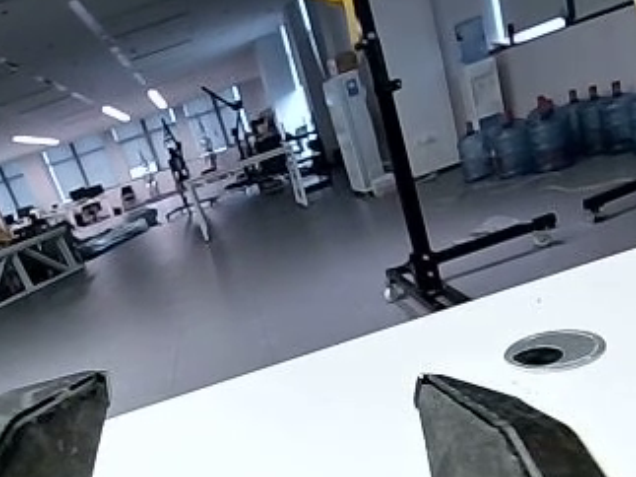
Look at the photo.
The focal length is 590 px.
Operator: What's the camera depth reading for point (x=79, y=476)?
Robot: approx. 3.2 inches
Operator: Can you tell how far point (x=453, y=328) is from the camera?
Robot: approx. 18.4 inches
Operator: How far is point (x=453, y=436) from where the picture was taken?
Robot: approx. 3.4 inches
